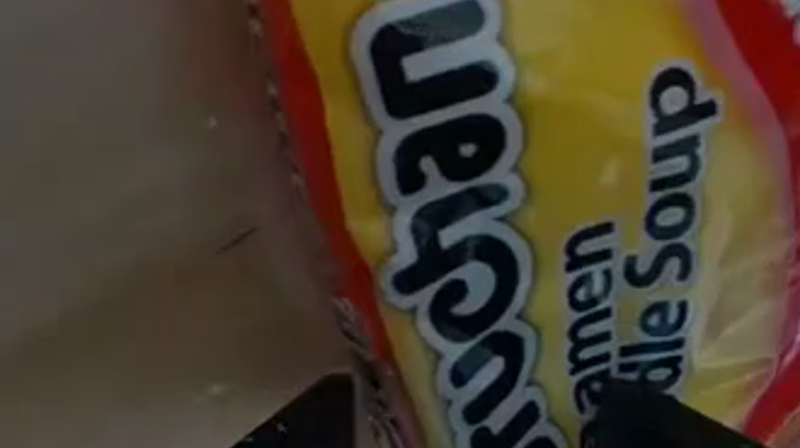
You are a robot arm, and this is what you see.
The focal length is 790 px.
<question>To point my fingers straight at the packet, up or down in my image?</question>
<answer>up</answer>
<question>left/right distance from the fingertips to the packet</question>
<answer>right: 1.3cm</answer>
